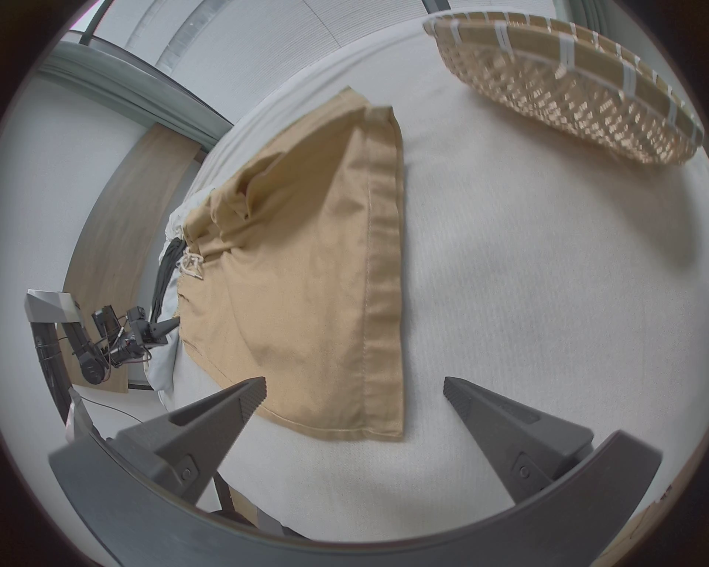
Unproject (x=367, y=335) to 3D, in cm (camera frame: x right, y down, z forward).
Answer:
(0.7, 2.6, 9.8)

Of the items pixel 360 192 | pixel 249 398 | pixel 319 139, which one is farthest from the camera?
pixel 319 139

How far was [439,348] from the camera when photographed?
0.310ft

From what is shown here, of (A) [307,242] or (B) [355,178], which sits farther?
(A) [307,242]

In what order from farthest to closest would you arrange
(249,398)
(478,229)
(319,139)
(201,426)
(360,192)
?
(319,139), (360,192), (478,229), (249,398), (201,426)

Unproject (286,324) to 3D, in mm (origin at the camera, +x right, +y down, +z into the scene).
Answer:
(-52, 31, 144)

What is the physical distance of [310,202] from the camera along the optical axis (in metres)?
0.171

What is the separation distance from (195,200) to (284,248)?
52.0 cm

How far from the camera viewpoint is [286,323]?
144mm

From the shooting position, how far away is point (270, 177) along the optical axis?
159mm

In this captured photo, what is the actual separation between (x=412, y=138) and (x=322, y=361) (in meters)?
0.187

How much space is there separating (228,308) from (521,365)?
0.285 meters

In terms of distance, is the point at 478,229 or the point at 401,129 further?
the point at 401,129

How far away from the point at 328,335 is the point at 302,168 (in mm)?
149

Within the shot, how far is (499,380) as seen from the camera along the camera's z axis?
2.93 inches

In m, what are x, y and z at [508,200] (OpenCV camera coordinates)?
(0.091, -0.049, 0.088)

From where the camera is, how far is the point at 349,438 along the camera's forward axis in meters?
0.104

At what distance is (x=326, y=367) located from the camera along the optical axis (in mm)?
111

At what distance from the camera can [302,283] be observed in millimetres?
152

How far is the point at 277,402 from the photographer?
13.3 centimetres

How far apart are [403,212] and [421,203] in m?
0.014

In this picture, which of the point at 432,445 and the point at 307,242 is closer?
the point at 432,445

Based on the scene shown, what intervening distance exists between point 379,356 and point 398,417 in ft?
0.130
